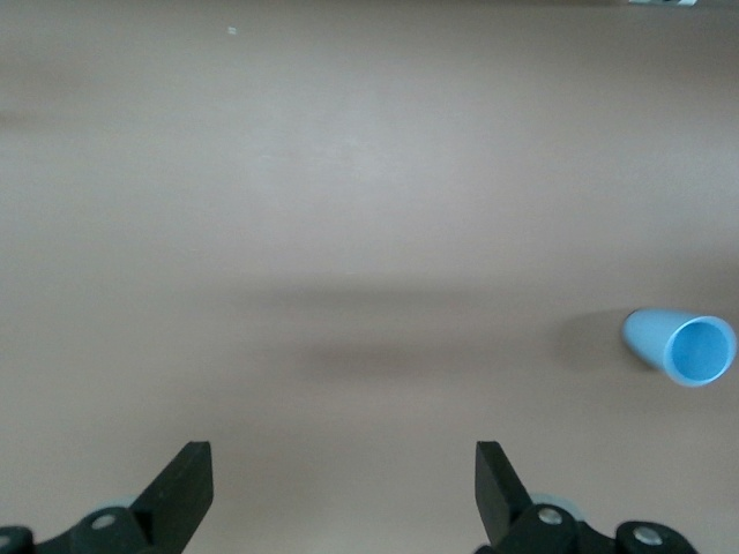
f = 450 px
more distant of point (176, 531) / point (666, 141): Point (666, 141)
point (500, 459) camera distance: 0.132m
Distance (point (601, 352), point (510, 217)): 0.226m
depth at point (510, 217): 0.560m
